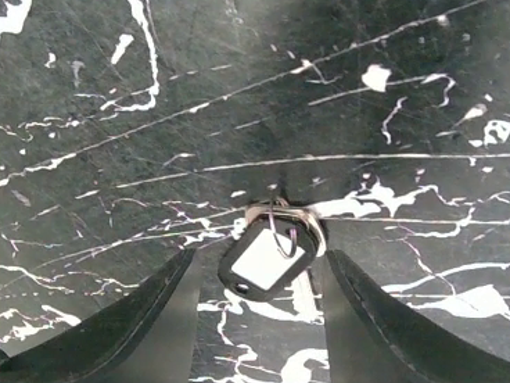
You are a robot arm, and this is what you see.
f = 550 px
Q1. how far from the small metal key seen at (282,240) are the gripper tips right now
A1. Roughly 17 millimeters.

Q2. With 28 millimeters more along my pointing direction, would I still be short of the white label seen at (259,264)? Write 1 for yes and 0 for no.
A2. 0

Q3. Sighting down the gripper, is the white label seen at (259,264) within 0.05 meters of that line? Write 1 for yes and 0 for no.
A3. 1

